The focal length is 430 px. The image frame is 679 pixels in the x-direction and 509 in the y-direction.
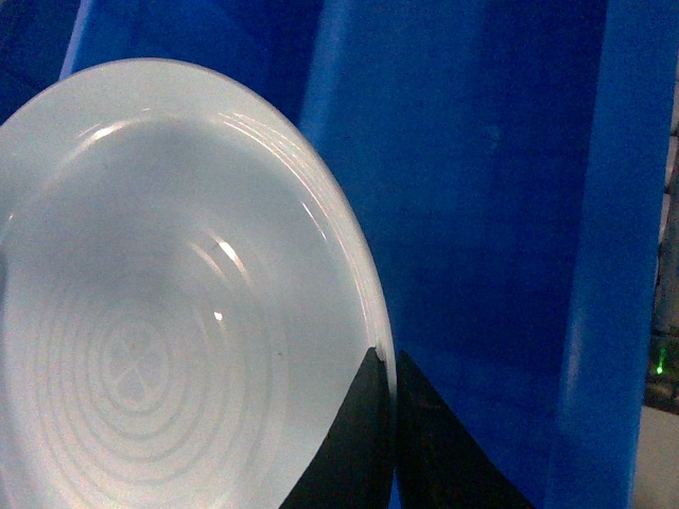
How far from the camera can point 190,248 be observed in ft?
0.424

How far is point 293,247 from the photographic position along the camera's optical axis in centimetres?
11.3

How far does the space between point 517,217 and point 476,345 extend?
87 millimetres

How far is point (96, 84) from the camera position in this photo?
0.131m

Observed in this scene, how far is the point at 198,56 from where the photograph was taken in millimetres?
352

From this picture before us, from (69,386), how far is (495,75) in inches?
12.32

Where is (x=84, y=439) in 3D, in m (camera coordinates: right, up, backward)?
(-0.087, -0.059, -0.141)

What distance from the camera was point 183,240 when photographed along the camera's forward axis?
0.130 meters

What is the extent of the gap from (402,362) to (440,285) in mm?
213

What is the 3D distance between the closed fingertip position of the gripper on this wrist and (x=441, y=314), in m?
0.197

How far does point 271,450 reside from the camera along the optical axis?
114mm

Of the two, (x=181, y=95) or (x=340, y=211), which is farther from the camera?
(x=181, y=95)

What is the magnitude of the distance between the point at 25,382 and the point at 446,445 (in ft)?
0.506

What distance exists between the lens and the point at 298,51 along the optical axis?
0.405 meters

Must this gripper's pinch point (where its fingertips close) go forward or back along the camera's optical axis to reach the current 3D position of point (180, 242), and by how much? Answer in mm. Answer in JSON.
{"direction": "forward", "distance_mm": 29}

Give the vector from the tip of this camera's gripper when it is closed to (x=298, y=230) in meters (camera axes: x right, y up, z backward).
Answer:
(-0.021, 0.031, -0.009)

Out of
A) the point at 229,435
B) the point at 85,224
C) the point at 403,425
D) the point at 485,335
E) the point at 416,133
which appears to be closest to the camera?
the point at 403,425

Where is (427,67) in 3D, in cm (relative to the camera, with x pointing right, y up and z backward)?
(6.4, 15.5, -33.3)

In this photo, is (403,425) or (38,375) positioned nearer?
(403,425)

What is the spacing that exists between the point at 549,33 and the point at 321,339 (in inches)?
11.46

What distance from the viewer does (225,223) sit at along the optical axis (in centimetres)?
12.5

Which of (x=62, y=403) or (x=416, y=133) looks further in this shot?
(x=416, y=133)

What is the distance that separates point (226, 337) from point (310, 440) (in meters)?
0.037

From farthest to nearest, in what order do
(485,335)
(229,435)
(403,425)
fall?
(485,335) → (229,435) → (403,425)

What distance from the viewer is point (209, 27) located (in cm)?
35.6

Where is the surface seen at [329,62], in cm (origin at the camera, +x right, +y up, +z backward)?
(-1.5, 18.2, -38.1)

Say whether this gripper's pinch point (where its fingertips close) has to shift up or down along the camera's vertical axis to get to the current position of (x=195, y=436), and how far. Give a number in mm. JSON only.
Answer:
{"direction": "down", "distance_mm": 28}
